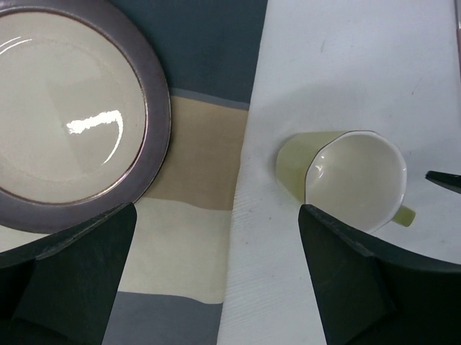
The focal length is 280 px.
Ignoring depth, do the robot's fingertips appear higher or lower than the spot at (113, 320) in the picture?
higher
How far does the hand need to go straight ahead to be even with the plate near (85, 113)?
0.131 meters
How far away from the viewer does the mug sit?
0.317 meters
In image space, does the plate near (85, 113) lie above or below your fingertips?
above
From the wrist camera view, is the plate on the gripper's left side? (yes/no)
yes
